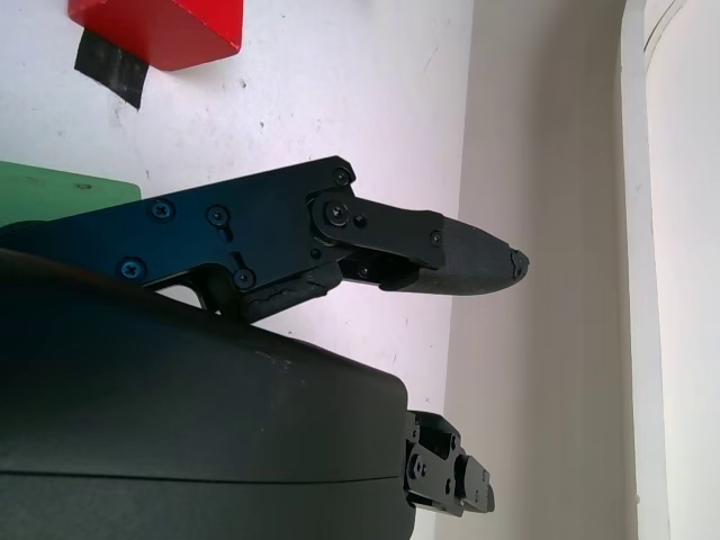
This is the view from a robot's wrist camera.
Tell me if the surface at column 655, row 21 is beyond 500 mm from the camera. True or false? -> true
Looking at this photo, what's the depth of the surface at column 584, row 365 in millimeters? Digits only. -> 770
Tell me the depth offset from the surface at column 75, row 300 to the surface at column 126, row 191. (in millimeters) Digits only. -> 89
Could you check which is nearer to the camera, the surface at column 236, row 435 or the surface at column 207, row 104? -> surface at column 236, row 435
